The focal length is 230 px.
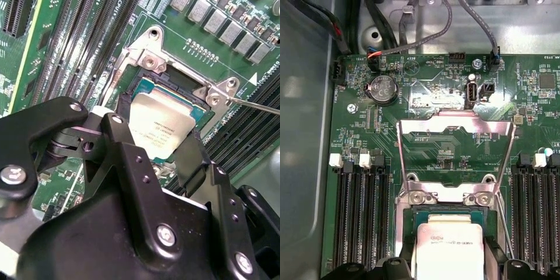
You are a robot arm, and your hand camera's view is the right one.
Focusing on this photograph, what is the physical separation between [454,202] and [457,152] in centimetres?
3.6

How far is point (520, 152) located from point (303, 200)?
15.1 centimetres

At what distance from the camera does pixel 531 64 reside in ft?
0.56

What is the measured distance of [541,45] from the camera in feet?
0.61

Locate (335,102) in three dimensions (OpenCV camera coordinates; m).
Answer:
(-0.065, -0.029, 0.180)

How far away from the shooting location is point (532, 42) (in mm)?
188

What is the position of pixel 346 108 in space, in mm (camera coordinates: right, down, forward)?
(-56, -24, 179)

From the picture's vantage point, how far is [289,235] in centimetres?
13.6

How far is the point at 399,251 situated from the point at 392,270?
74mm

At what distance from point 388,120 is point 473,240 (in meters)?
0.10

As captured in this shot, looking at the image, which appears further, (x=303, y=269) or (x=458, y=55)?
(x=458, y=55)

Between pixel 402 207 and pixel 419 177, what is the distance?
0.02 metres

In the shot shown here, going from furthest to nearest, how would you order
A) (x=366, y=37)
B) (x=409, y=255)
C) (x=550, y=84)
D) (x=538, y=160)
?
(x=366, y=37)
(x=550, y=84)
(x=538, y=160)
(x=409, y=255)

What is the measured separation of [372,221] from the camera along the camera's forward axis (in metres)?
0.16

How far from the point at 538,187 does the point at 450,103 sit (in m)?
0.09

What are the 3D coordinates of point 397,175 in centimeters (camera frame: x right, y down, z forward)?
(-1.6, 2.6, 16.9)

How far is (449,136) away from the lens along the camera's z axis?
17.0cm

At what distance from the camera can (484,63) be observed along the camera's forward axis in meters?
0.17

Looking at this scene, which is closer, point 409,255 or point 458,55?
point 409,255

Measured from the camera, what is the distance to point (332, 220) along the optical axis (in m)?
0.17

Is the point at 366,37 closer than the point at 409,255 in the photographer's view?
No

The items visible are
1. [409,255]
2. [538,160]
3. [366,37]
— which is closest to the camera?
[409,255]

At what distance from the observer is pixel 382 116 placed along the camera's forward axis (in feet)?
0.58
